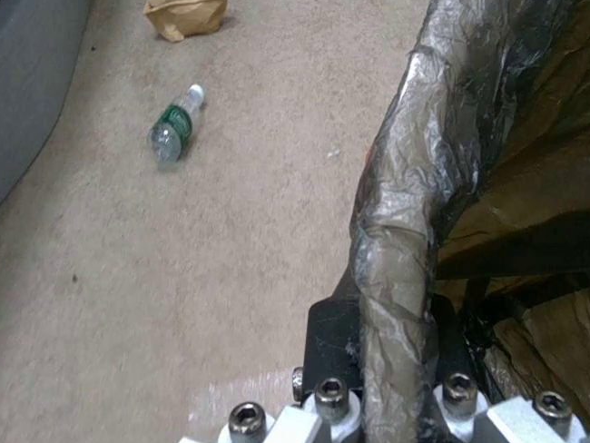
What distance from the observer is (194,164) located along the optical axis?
80.9 centimetres

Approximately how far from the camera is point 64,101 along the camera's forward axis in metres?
0.980

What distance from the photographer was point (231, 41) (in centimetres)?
105.0

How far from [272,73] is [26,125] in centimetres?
46.1

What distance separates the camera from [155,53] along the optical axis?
1.053 m

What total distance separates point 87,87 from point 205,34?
269 millimetres

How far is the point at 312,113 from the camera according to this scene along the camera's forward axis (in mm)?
837

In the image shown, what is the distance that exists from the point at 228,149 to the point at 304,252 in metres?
0.266

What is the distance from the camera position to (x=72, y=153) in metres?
0.881

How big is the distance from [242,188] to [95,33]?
0.618 meters

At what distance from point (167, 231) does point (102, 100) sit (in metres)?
0.378

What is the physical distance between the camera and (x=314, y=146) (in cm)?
77.1

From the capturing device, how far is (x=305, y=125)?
0.820 metres

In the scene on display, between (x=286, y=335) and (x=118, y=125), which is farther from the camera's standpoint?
(x=118, y=125)

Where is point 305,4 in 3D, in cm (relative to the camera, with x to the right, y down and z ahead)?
(2.9, -39.8, 111.4)

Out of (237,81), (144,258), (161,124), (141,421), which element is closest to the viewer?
(141,421)

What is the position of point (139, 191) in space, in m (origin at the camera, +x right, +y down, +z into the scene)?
(-0.264, -0.038, 0.794)

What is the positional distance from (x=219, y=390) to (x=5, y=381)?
0.281 m

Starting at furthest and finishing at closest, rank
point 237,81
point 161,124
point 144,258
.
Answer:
point 237,81 → point 161,124 → point 144,258

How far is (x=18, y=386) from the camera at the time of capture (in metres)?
0.589

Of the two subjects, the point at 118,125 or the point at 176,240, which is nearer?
the point at 176,240

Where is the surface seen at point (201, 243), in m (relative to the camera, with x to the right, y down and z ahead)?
(-0.135, 0.025, 0.668)

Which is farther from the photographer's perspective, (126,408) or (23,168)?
(23,168)
